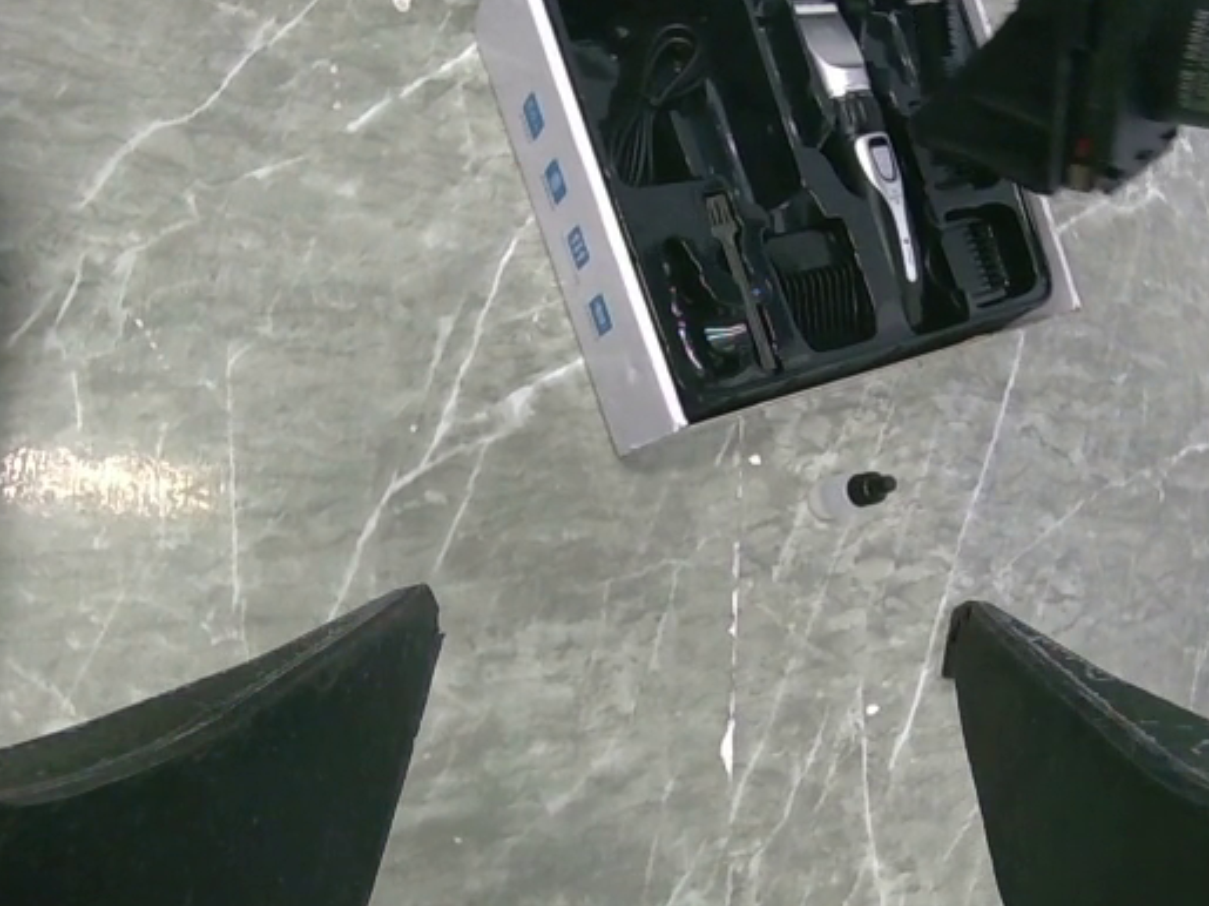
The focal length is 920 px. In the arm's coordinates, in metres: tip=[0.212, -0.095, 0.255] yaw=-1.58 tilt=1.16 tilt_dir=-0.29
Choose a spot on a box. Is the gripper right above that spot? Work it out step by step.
Box: at (698, 325)
Spot straight below the gripper: (376, 651)
Offset right in the image ≈ 0.107 m
Offset up in the image ≈ 0.139 m
Image right, in the arm's axes = (cos(yaw), sin(yaw)) = (cos(-1.58), sin(-1.58)) = (-0.009, -1.000)
Image up, in the arm's axes = (-sin(yaw), cos(yaw)) = (1.000, -0.009)
Move = offset right × image right + offset up × image up = 0.107 × (-0.009, -1.000) + 0.139 × (1.000, -0.009) = (0.138, -0.108) m
Goal = tip + move = (0.212, -0.095) + (0.138, -0.108) = (0.350, -0.203) m
Length of the move = √(0.138² + (-0.108)²) = 0.175 m
Lined up (within 0.02 m)? 0.175 ≥ 0.02, so no
